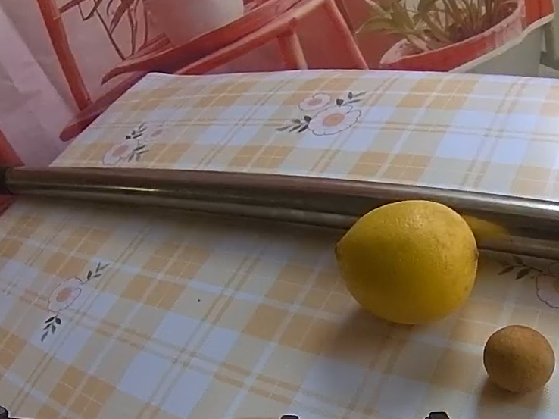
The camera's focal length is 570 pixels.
Q1. Going from the bottom of the image toward the top, which do you get to later: the small brown round fruit at column 521, row 361 or the lemon at column 407, row 261?
A1. The lemon.

Q2. Would someone be mistaken to describe the lemon at column 407, row 261 as bigger than the small brown round fruit at column 521, row 361?
A2. No.

Q3. If this photo were mirrored left-to-right, would the lemon at column 407, row 261 then appear to the right of the small brown round fruit at column 521, row 361?
A3. Yes.

Q4. Someone meant to say 'the right one' of the small brown round fruit at column 521, row 361 and the lemon at column 407, row 261, as the camera sees them, but said 'the left one' by mistake. Which did they intend, the small brown round fruit at column 521, row 361 or the lemon at column 407, row 261?
A4. The small brown round fruit.

Q5. To describe the lemon at column 407, row 261 compared to the small brown round fruit at column 521, row 361 in real life, which word is inaccurate, smaller or bigger?
A5. Smaller.

Q6. If the photo were rotated 90 degrees clockwise, which would be further right: the small brown round fruit at column 521, row 361 or the lemon at column 407, row 261?
A6. The lemon.

